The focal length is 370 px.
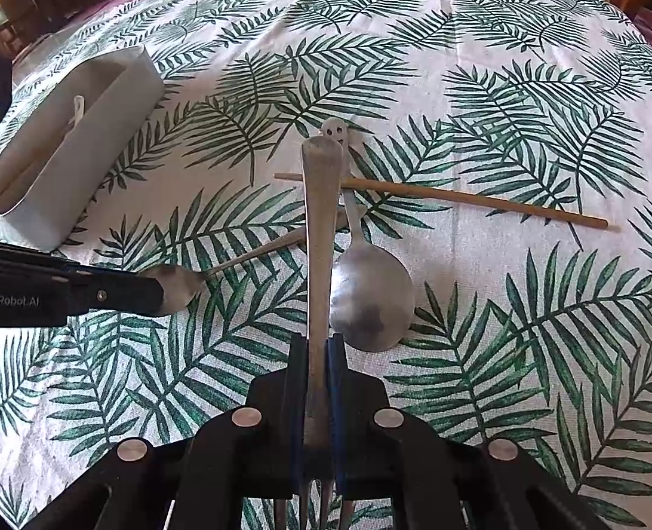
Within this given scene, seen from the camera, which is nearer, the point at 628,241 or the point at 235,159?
the point at 628,241

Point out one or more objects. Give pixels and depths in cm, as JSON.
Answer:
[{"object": "metal fork", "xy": [318, 223], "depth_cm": 15.1}]

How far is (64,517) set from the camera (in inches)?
1.73

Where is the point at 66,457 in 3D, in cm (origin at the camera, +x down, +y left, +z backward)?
(11.3, 14.8, -15.1)

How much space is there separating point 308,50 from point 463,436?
1.085 ft

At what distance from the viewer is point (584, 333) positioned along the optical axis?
151 mm

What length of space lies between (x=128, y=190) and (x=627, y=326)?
13.33 inches

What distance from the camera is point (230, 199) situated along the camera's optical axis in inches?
8.79

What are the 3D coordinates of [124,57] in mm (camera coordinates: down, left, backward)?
(-209, 202, -287)

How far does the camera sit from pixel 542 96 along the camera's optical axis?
23.5cm

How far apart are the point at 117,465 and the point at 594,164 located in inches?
11.47

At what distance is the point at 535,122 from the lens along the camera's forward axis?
0.22 metres

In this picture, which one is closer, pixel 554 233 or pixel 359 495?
pixel 359 495

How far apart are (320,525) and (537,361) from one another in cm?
12.1

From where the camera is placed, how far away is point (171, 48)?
1.206ft

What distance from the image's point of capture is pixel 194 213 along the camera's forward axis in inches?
8.77

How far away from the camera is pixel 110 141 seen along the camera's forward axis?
25.5 cm

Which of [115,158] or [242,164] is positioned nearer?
[242,164]
